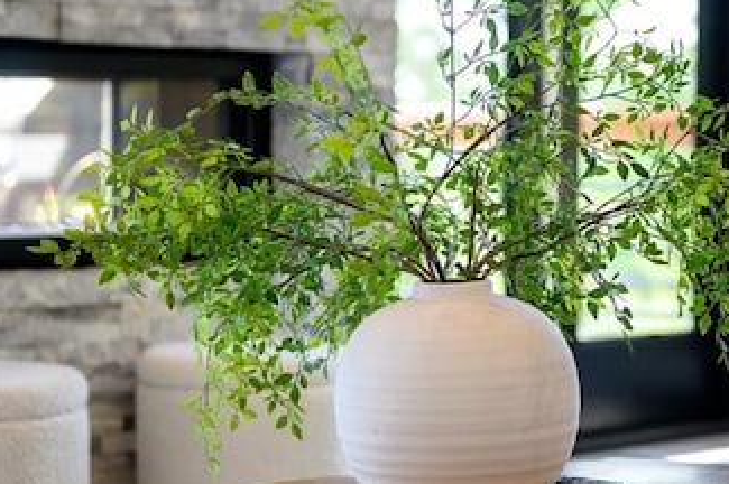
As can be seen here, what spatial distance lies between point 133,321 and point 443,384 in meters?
2.11

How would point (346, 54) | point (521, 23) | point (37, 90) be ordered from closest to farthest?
point (346, 54) → point (37, 90) → point (521, 23)

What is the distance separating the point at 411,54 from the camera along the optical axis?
513 cm

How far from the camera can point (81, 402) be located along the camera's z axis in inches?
141

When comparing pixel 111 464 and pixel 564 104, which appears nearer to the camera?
pixel 564 104

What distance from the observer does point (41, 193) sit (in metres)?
4.11

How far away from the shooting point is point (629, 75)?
2.27 meters

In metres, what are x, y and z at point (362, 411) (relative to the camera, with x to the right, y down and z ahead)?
(0.00, 0.18, 2.13)

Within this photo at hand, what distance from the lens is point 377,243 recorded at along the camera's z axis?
7.41 feet

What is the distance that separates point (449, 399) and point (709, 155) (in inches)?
17.5

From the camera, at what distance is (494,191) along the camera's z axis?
2.31 m

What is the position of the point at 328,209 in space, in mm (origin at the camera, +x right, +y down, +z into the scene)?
(-41, -37, 2295)

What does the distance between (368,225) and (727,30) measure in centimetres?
362

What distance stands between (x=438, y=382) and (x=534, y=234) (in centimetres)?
29

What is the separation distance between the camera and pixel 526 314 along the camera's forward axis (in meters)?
2.15

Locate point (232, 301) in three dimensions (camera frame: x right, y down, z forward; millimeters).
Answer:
(-145, 65, 2219)

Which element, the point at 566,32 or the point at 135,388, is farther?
the point at 135,388

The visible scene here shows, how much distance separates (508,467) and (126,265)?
0.47 meters

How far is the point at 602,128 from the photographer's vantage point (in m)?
2.32

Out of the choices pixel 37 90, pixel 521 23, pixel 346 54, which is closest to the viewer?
pixel 346 54

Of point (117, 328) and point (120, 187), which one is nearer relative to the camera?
point (120, 187)

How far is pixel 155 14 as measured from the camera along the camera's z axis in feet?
13.5

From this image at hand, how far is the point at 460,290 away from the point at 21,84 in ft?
6.74
